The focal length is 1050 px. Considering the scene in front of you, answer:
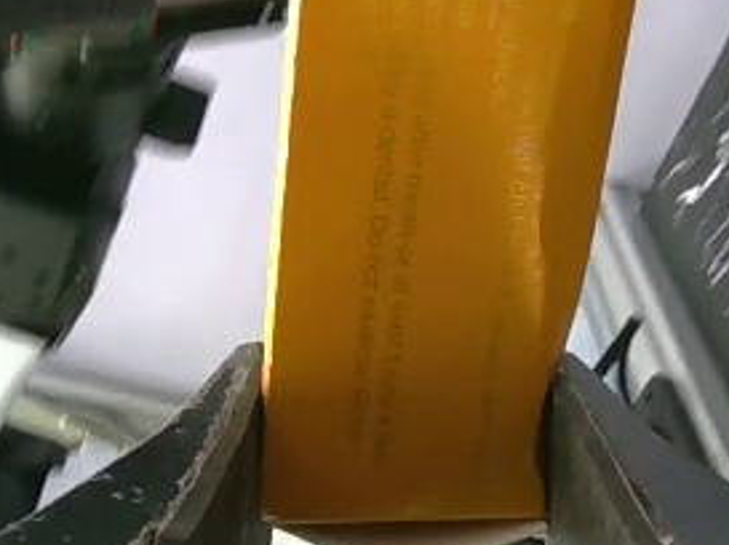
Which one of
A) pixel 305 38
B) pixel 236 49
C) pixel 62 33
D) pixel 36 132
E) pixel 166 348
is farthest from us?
pixel 166 348

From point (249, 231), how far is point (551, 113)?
0.677 m

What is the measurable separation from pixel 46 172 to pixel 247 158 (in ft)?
1.361

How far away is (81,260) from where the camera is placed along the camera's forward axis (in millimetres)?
352

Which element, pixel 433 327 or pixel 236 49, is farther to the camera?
pixel 236 49

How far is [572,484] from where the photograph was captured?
0.346ft

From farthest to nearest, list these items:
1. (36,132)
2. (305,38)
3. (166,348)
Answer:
1. (166,348)
2. (36,132)
3. (305,38)

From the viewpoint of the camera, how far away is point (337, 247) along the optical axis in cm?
11.7

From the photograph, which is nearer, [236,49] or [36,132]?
[36,132]

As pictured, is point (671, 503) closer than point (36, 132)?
Yes

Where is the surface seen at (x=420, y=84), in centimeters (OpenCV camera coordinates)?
(0.6, -2.0, 11.1)

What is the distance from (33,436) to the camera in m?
0.547

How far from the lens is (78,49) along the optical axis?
284 millimetres

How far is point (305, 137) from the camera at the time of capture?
0.112 metres

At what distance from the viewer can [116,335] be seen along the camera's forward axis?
0.846 meters

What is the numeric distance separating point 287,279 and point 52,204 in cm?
23.6

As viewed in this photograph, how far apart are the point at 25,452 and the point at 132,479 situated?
0.472 metres

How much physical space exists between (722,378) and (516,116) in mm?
467

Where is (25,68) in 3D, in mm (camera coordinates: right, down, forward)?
(-96, -58, 299)

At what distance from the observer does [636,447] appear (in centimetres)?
10.0

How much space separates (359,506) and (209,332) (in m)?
0.720

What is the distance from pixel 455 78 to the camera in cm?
11.1

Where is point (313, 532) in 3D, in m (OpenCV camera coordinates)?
(-0.006, 0.032, 0.130)
